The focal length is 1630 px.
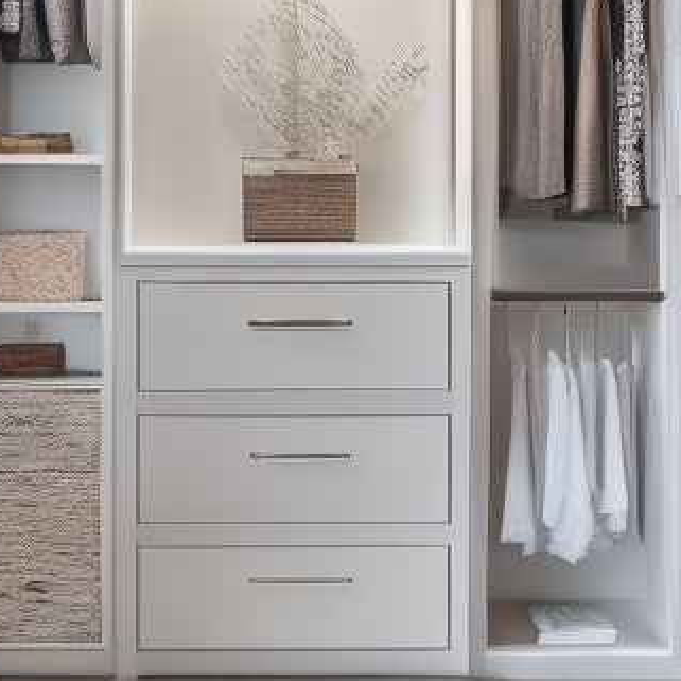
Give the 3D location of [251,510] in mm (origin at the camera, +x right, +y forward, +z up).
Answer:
(-213, 3916, -401)

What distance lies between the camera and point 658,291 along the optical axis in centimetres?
401

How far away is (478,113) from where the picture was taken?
12.9ft

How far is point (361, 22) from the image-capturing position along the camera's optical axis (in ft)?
13.2

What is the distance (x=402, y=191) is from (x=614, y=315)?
66cm

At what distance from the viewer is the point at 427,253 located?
3.87m

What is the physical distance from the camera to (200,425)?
3.90m

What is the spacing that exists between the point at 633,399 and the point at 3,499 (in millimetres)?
1557

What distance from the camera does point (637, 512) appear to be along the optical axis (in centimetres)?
414

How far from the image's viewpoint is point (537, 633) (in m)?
4.13

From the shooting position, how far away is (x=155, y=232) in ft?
13.3

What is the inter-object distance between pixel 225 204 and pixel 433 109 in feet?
1.87

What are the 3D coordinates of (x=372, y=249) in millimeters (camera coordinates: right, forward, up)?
(75, 3876, 217)

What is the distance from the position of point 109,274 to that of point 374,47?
34.3 inches

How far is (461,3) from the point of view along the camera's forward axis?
394 cm

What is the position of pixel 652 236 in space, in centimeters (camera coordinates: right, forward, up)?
(80, 423, 27)

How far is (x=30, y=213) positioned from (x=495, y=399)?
133 cm

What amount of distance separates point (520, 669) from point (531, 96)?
4.54ft
